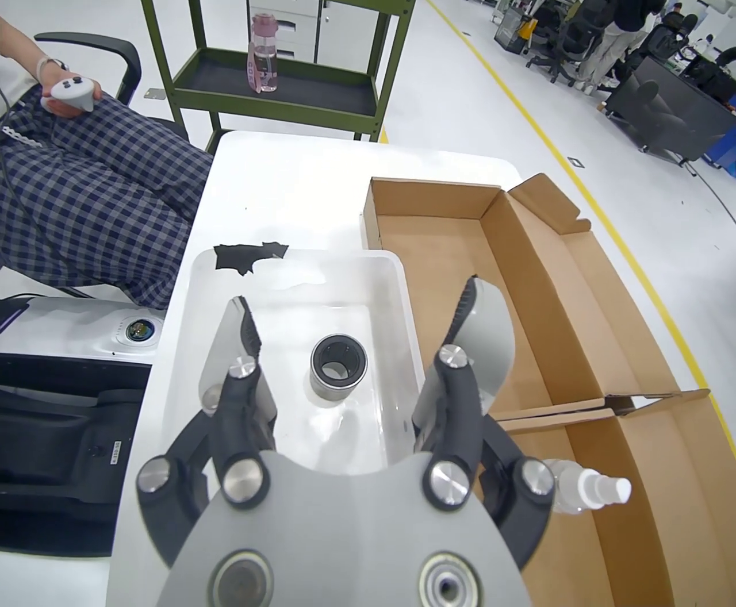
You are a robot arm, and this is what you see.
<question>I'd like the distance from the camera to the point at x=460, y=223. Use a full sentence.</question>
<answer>The depth of the point at x=460, y=223 is 44.7 centimetres.</answer>
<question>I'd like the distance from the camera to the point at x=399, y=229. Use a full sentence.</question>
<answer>The depth of the point at x=399, y=229 is 42.2 centimetres.</answer>
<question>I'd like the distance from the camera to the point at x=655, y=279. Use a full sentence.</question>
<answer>The depth of the point at x=655, y=279 is 131.4 centimetres.</answer>
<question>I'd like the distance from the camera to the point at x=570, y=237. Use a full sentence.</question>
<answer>The depth of the point at x=570, y=237 is 49.9 centimetres.</answer>
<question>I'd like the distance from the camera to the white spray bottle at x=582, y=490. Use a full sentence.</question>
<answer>The depth of the white spray bottle at x=582, y=490 is 17.4 centimetres.</answer>
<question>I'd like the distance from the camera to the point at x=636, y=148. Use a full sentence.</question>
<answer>The depth of the point at x=636, y=148 is 214.3 centimetres.</answer>
